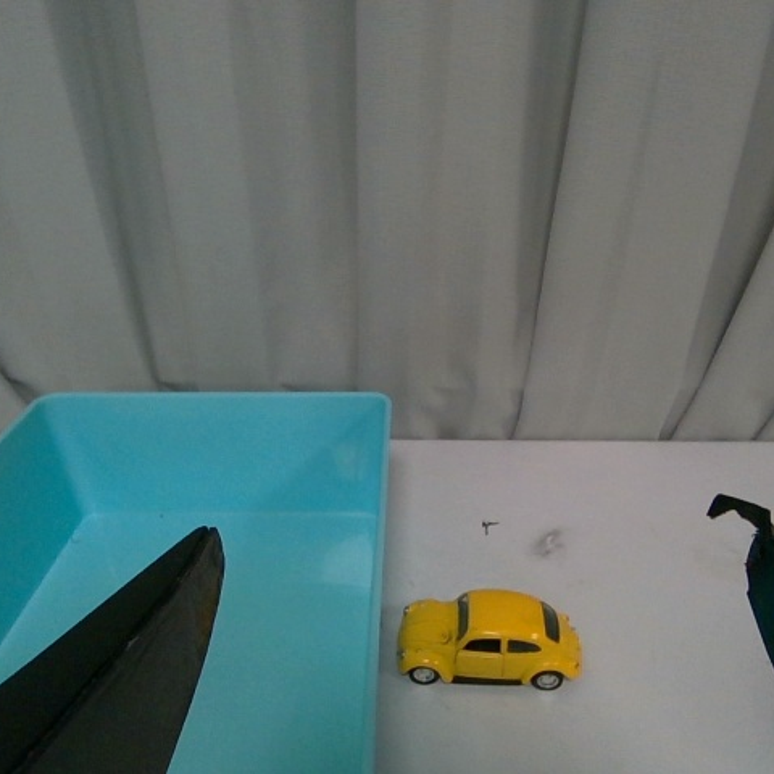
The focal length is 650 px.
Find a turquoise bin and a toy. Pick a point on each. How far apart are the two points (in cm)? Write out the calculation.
Turquoise bin: at (94, 482), depth ≈ 47.3 cm
Toy: at (495, 636), depth ≈ 35.1 cm
Gap in the image plane ≈ 28.9 cm
Depth gap = 47.3 − 35.1 = 12.2 cm
Distance = √(gap in the image plane² + depth gap²) = √(28.9² + 12.2²) = 31.4 cm
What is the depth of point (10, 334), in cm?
50.5
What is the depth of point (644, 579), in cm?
44.2
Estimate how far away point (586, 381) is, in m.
0.534
